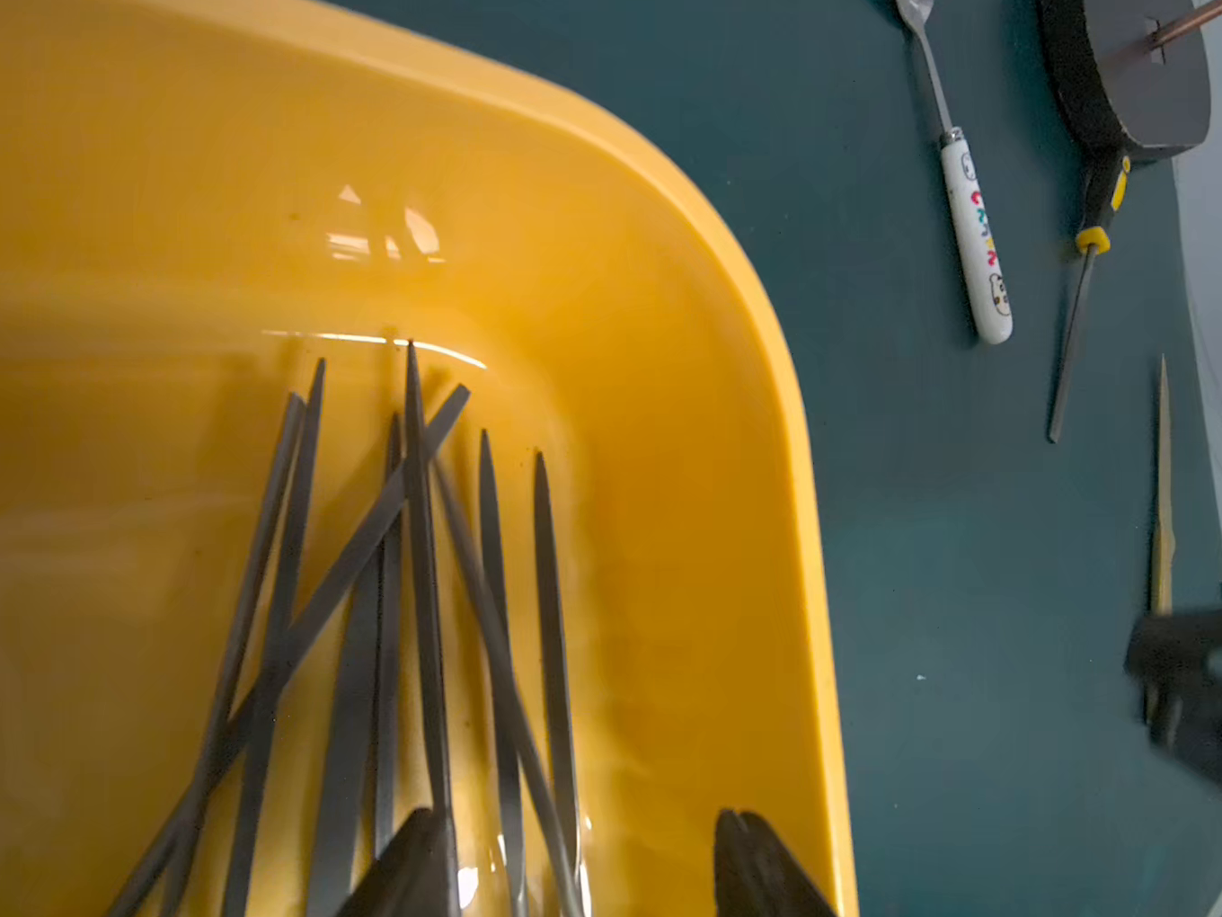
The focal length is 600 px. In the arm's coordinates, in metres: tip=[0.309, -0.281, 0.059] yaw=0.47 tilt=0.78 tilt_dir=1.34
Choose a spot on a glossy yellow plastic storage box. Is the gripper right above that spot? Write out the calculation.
Glossy yellow plastic storage box: at (85, 201)
Spot straight below the gripper: (481, 772)
Gap right in the image ≈ -0.071 m
Gap up in the image ≈ 0.090 m
Image right, in the arm's axes = (cos(yaw), sin(yaw)) = (cos(0.47), sin(0.47)) = (0.892, 0.453)
Image up, in the arm's axes = (-sin(yaw), cos(yaw)) = (-0.453, 0.892)
Move = gap right × image right + gap up × image up = -0.071 × (0.892, 0.453) + 0.090 × (-0.453, 0.892) = (-0.104, 0.048) m
New position = tip + move = (0.309, -0.281) + (-0.104, 0.048) = (0.205, -0.233) m
Distance to move = √((-0.104)² + 0.048²) = 0.115 m
Lined up (within 0.02 m)? 0.115 ≥ 0.02, so no
